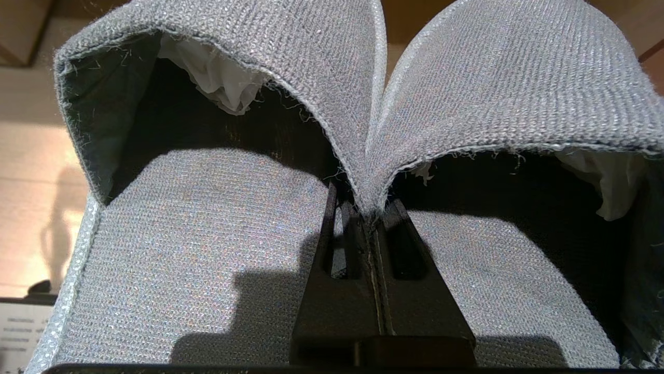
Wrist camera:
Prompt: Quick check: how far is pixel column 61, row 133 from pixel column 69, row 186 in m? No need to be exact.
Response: about 0.12 m

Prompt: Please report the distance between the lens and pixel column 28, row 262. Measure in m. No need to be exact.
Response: about 0.62 m

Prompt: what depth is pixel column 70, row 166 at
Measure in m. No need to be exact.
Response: about 0.67 m

